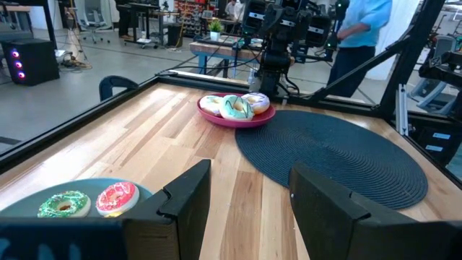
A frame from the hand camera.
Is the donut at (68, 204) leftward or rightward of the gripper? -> left
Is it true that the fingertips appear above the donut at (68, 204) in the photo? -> yes
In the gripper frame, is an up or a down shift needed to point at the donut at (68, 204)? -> down
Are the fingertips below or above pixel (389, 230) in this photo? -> above
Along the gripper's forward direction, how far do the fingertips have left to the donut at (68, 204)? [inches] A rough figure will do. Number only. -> 5
